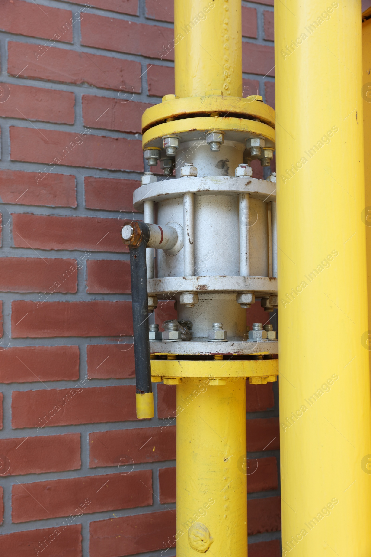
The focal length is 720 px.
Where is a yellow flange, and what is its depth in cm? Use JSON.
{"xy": [206, 108], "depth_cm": 102.1}
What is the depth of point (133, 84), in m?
1.349
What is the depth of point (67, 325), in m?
1.273
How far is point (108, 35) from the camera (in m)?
1.331
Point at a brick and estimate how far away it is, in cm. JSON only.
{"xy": [81, 496], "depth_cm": 126.8}
